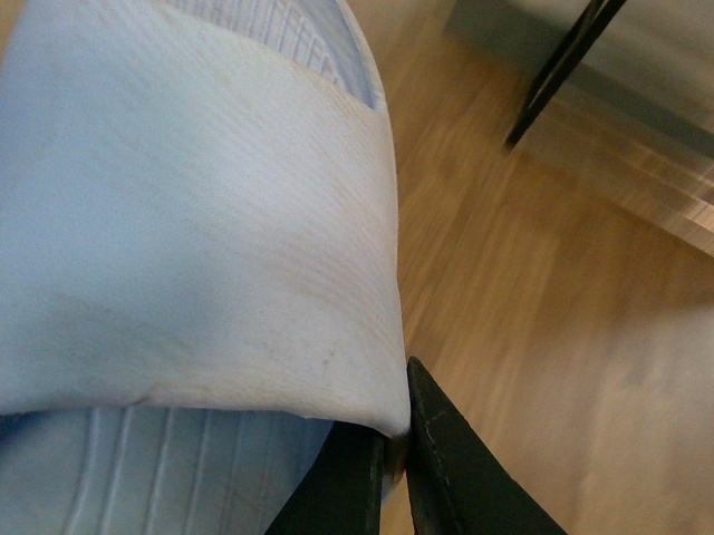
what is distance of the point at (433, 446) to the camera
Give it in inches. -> ~2.7 inches
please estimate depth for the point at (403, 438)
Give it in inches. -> ~3.0 inches
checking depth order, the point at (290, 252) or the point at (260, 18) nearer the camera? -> the point at (290, 252)
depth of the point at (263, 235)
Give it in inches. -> ~2.6 inches
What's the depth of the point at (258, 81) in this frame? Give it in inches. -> ~2.9 inches
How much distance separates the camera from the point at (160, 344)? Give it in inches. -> ~2.4 inches
